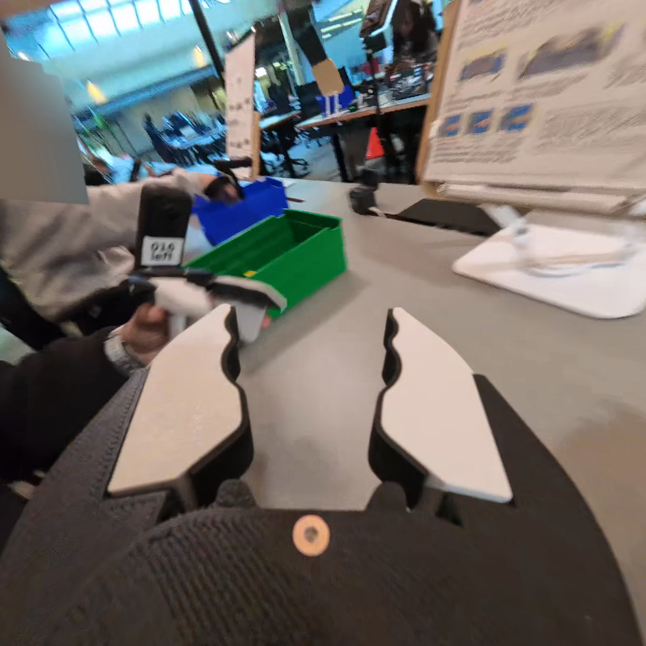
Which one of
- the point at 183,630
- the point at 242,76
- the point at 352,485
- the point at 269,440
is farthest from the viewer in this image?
the point at 242,76

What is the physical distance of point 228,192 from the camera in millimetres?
899

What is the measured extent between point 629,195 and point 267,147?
195.85 inches

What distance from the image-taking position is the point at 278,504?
299 millimetres

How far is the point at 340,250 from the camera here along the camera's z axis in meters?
0.571

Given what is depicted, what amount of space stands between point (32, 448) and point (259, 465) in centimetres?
26.9

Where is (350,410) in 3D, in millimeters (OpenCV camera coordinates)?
(31, 102, 357)

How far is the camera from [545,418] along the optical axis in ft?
0.955

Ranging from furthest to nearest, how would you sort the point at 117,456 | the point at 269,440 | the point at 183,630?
the point at 269,440 > the point at 117,456 > the point at 183,630

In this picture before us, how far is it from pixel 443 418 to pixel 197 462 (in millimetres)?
59

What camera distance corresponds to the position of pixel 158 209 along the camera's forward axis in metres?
0.286

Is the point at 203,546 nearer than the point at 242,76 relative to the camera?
Yes

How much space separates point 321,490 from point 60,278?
3.531 ft

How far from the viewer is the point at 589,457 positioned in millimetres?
258

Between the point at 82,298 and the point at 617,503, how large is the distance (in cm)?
122.5

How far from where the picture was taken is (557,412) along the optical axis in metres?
0.292

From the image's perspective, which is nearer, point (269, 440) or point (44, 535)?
point (44, 535)

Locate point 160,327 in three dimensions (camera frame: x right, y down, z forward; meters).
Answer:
(-0.156, 0.004, 0.285)

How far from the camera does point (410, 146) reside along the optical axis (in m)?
2.542

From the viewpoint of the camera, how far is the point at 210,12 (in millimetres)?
4860

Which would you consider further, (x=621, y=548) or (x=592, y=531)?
(x=621, y=548)

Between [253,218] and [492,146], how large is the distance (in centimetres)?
73.7

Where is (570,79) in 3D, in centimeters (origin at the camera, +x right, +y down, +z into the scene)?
(23.0, -22.8, 29.5)
